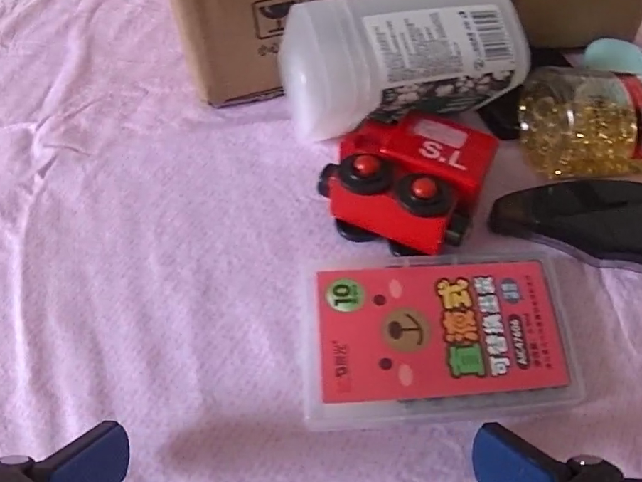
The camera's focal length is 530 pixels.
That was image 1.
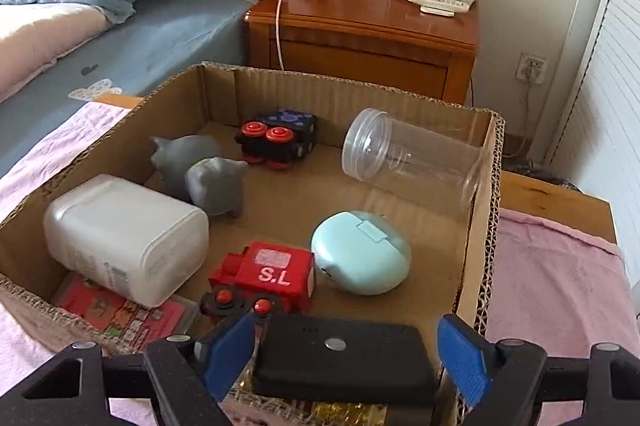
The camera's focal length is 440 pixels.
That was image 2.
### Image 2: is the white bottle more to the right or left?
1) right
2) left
2

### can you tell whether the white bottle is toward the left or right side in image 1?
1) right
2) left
1

